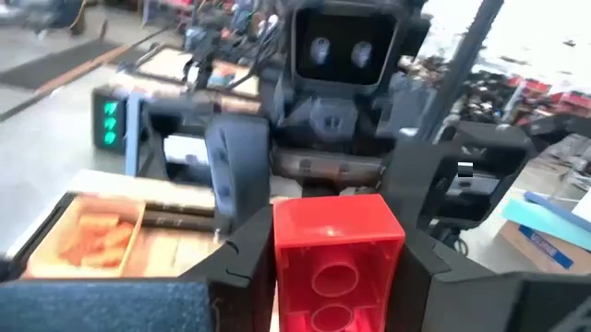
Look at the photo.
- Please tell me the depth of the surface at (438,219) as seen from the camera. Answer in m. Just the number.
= 0.168
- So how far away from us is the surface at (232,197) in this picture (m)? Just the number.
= 0.138
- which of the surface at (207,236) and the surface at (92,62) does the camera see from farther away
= surface at (92,62)
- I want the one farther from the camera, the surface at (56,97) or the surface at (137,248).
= surface at (56,97)
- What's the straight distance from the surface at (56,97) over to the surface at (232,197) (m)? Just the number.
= 3.736
